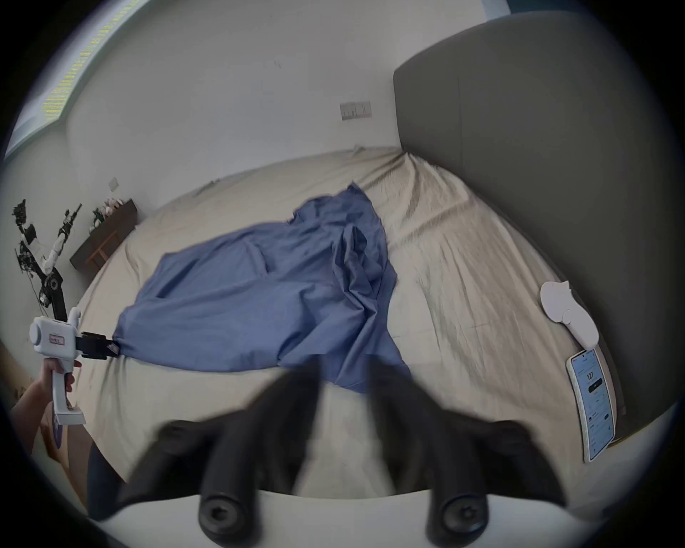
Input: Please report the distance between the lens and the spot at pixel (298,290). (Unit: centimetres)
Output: 27.2 cm
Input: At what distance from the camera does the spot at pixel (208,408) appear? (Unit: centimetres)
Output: 17.9 cm
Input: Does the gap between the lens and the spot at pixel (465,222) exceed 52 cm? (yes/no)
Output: no
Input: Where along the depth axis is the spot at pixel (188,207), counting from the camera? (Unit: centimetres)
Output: 86.1 cm
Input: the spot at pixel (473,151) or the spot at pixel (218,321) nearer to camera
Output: the spot at pixel (218,321)
